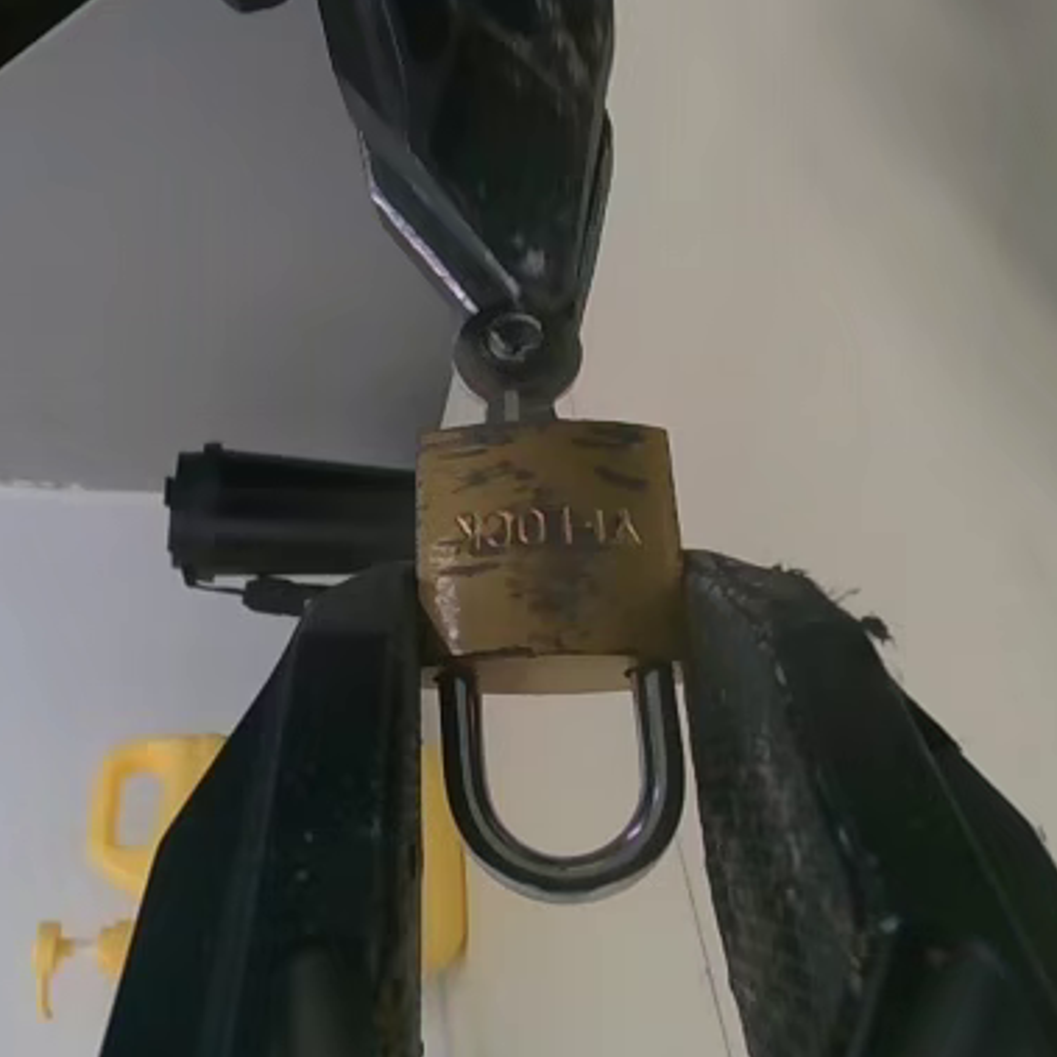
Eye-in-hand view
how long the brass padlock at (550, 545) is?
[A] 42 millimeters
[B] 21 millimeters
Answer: [A]
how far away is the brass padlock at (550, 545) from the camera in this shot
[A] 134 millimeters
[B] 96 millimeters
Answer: [B]
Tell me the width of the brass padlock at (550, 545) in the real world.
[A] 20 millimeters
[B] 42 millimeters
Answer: [A]
